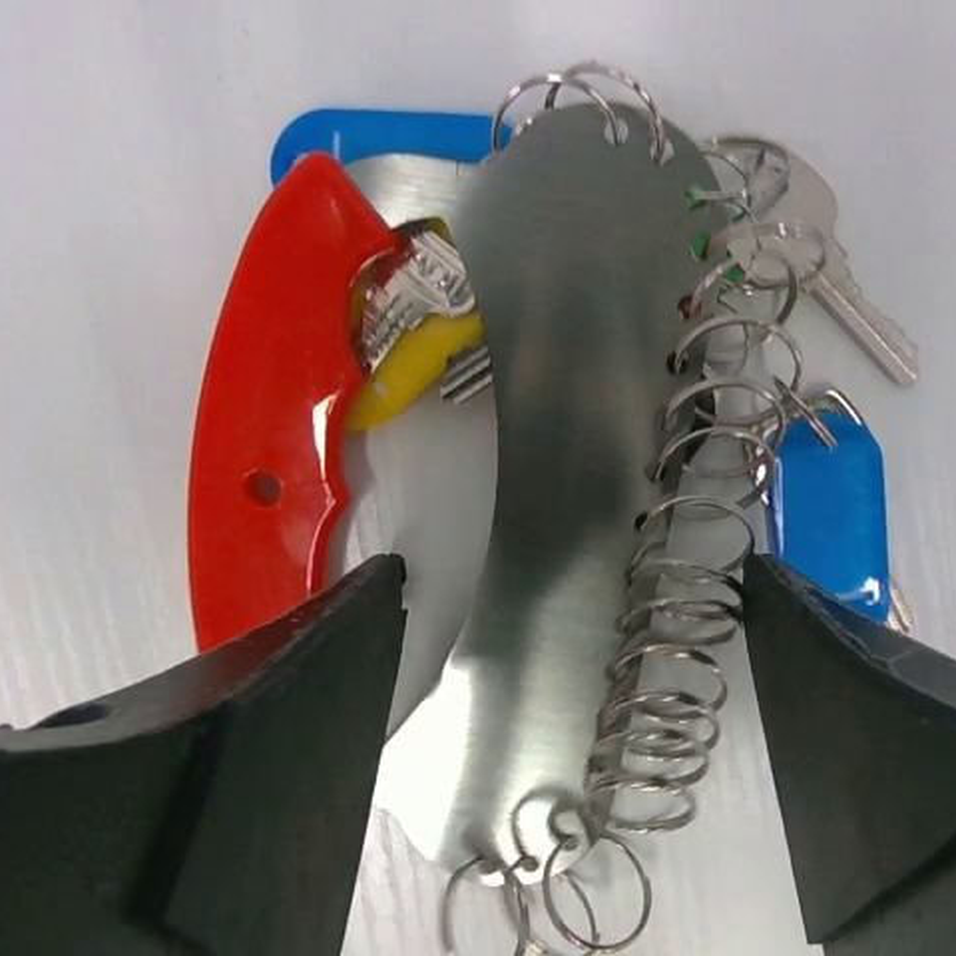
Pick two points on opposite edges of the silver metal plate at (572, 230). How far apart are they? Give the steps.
True span ≈ 15.0 cm
Opposite edges: (424, 853), (595, 114)
Span in the image = √((595 - 424)² + (853 - 114)²) = 759 px
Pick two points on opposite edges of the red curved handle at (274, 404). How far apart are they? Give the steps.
True span ≈ 2.7 cm
Opposite edges: (201, 388), (341, 419)
Span in the image = √((341 - 201)² + (419 - 388)²) = 143 px
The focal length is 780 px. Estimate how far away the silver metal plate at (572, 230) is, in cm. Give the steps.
Distance from the camera = focal length · true span / span in the image = 780 · 15.0 / 759 = 15.4 cm
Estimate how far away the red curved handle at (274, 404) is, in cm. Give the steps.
Distance from the camera = focal length · true span / span in the image = 780 · 2.7 / 143 = 14.7 cm
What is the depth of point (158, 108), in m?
0.144
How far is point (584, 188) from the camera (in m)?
0.141
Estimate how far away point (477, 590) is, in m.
0.154
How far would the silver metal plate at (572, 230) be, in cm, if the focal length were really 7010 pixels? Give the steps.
Distance from the camera = focal length · true span / span in the image = 7010 · 15.0 / 759 = 138.5 cm
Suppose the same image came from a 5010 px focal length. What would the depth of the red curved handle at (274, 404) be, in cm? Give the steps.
Distance from the camera = focal length · true span / span in the image = 5010 · 2.7 / 143 = 94.6 cm
